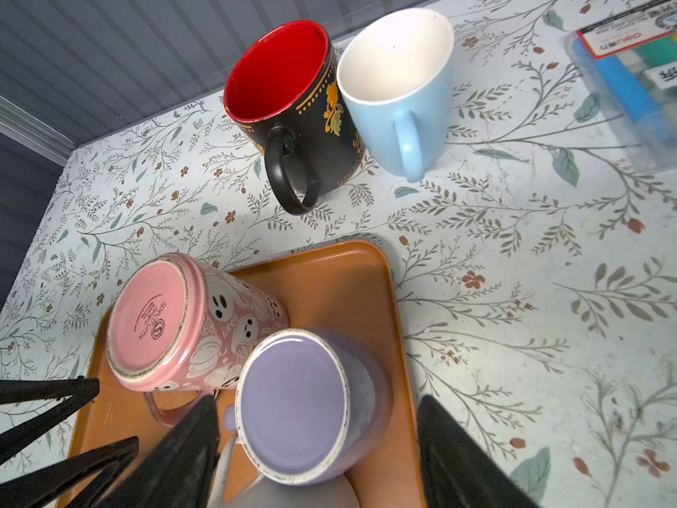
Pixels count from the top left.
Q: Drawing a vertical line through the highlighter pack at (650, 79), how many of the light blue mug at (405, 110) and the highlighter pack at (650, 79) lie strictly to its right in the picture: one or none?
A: none
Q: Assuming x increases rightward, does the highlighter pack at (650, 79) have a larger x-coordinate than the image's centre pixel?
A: yes
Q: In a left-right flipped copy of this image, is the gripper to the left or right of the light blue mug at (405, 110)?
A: right
